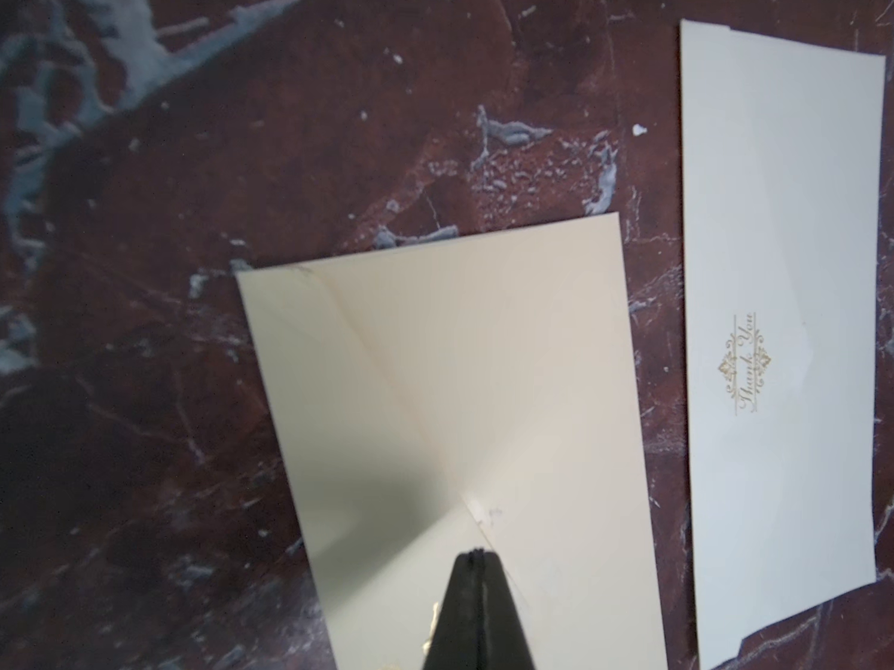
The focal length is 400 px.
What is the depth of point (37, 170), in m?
0.082
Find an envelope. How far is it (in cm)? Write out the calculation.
Position in the image: (781, 104)
Edges: (782, 40), (782, 618)
Apparent size = 618 - 40 = 578 px
Real size ≈ 22.1 cm
Depth = focal length * real size / apparent size = 400 * 22.1 / 578 = 15.3 cm
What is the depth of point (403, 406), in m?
0.111
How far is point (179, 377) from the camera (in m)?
0.093
